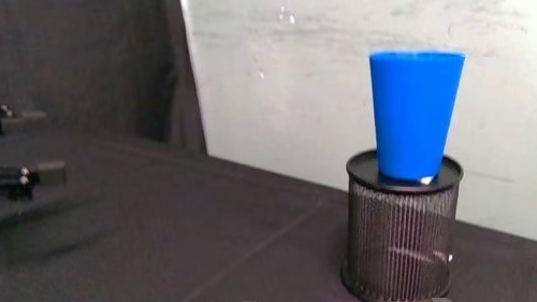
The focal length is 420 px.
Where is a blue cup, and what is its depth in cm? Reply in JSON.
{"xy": [415, 85], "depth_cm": 26.3}
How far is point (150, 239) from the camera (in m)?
0.411
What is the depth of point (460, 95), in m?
0.664
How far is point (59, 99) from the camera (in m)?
0.797
